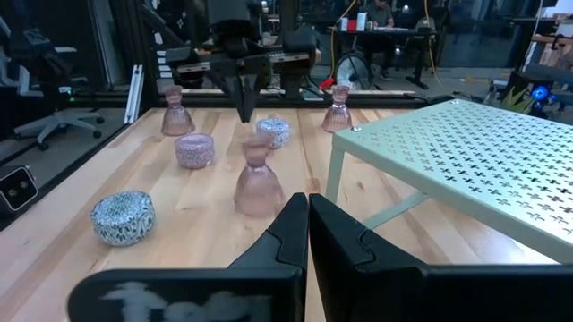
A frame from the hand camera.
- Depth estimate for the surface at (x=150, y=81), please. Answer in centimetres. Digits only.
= 72.5
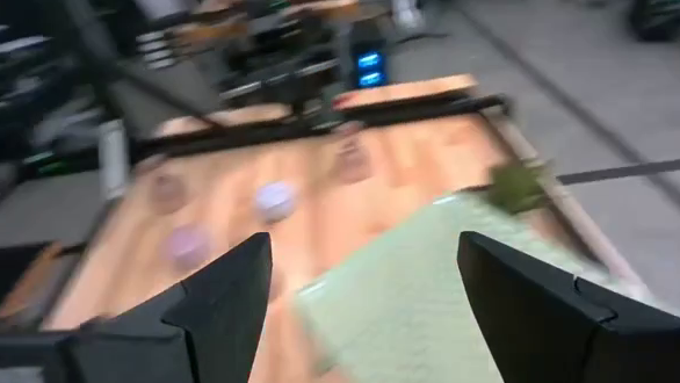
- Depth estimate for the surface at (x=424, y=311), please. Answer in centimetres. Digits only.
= 31.4
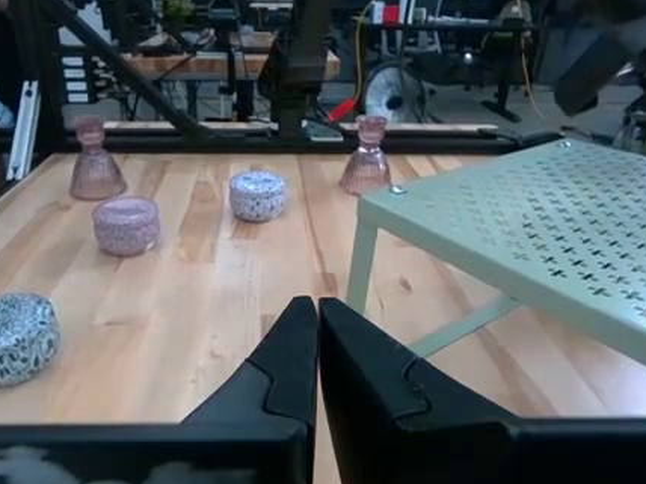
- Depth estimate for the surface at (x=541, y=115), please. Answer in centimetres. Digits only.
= 465.1
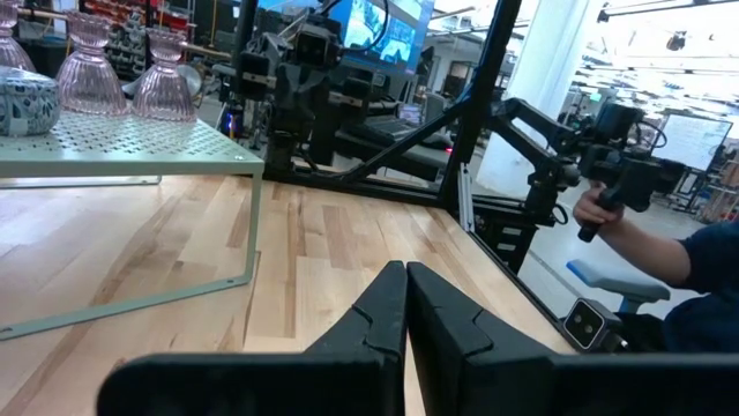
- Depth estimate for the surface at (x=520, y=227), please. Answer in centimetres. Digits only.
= 80.6
